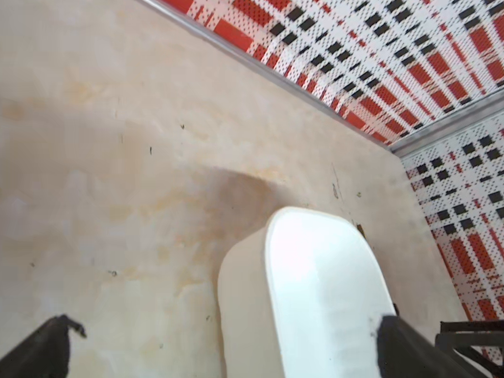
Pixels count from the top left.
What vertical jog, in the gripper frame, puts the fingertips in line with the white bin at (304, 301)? down 17.1 cm
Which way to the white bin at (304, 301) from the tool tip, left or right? right
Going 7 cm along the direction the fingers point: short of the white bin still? yes
